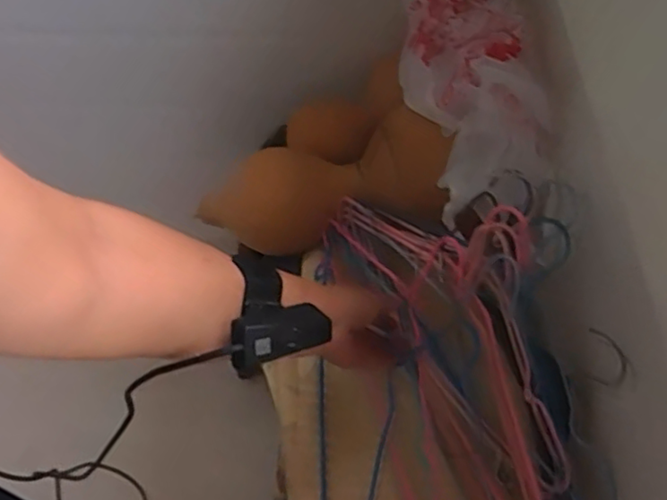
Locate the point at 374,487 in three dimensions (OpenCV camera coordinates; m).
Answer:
(0.041, 0.234, 0.626)

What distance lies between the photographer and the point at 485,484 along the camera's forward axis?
0.602 meters

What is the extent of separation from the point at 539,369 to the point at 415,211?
0.229 meters

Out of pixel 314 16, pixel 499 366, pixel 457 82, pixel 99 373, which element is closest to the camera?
pixel 499 366

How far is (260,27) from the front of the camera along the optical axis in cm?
88.5

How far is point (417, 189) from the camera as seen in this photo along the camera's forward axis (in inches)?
28.42

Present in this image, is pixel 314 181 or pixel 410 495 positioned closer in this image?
pixel 410 495

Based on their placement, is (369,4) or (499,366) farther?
(369,4)

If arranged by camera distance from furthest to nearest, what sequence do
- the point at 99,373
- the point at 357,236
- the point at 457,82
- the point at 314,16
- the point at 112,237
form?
the point at 99,373
the point at 314,16
the point at 357,236
the point at 457,82
the point at 112,237

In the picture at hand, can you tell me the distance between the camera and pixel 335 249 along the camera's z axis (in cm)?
78.5

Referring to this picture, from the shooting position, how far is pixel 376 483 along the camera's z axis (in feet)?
2.052

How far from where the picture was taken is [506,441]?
1.961 ft

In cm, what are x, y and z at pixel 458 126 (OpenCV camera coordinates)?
(14.4, -14.1, 70.0)

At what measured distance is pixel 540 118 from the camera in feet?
2.059

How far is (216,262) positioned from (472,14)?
445 mm

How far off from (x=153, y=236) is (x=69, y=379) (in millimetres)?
886

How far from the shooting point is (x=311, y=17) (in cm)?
85.1

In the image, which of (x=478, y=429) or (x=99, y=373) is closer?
(x=478, y=429)

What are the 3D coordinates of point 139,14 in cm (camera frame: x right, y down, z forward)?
(-26.8, -32.6, 86.6)

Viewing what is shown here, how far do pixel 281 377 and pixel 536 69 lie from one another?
444 millimetres

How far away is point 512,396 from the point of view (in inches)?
23.26

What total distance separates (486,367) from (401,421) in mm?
103

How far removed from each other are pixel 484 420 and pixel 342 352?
0.168 m
